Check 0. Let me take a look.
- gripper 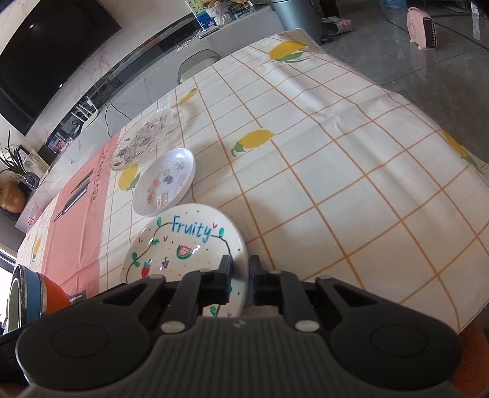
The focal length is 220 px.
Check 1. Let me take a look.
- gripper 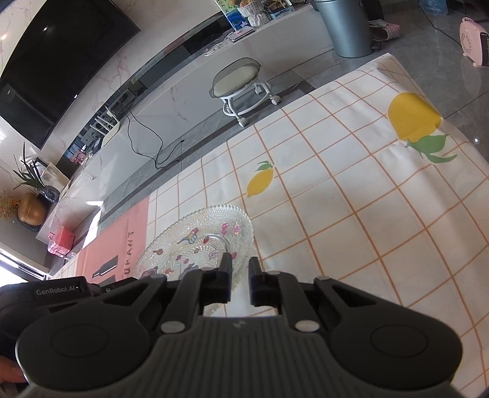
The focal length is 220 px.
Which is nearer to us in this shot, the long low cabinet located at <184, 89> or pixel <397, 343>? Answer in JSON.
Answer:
{"answer": "pixel <397, 343>"}
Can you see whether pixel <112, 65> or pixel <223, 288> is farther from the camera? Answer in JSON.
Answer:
{"answer": "pixel <112, 65>"}
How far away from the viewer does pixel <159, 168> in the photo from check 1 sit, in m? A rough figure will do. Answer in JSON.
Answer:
{"answer_m": 1.32}
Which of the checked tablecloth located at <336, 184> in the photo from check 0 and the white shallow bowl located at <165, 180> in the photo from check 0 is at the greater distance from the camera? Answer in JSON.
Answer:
{"answer": "white shallow bowl"}
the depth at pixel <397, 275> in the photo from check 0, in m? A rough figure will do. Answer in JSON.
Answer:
{"answer_m": 0.12}
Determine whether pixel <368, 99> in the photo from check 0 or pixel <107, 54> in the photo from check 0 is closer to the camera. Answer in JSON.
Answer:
{"answer": "pixel <368, 99> in the photo from check 0"}
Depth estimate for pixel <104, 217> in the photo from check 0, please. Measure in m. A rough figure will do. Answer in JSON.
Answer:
{"answer_m": 0.31}
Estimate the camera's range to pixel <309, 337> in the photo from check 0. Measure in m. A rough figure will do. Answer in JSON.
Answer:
{"answer_m": 0.05}
